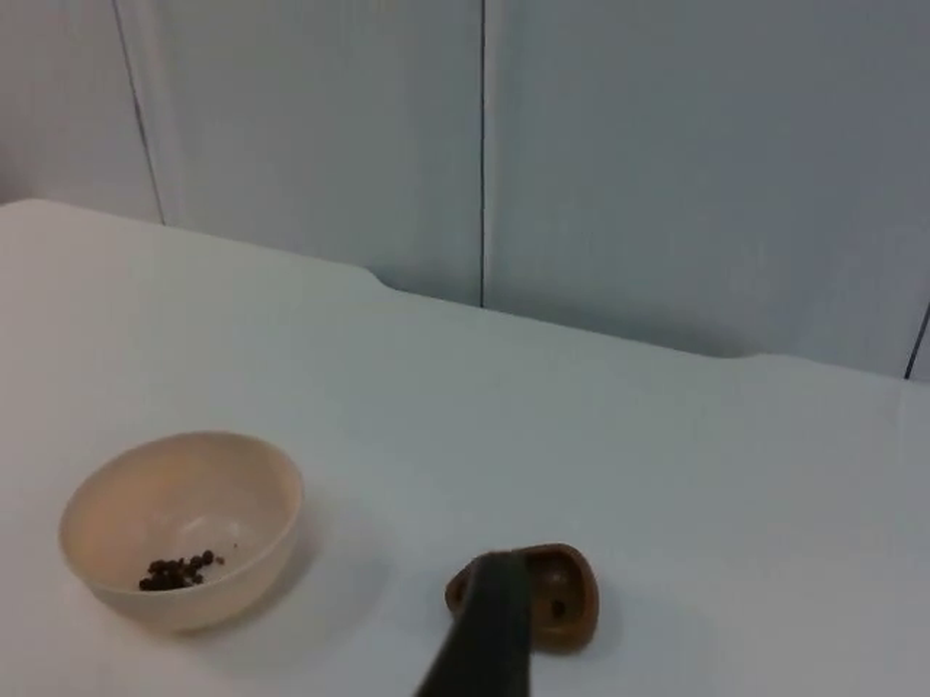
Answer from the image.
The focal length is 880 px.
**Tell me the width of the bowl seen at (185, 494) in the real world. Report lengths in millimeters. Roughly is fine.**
142

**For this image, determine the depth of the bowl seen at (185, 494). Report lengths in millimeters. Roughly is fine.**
615

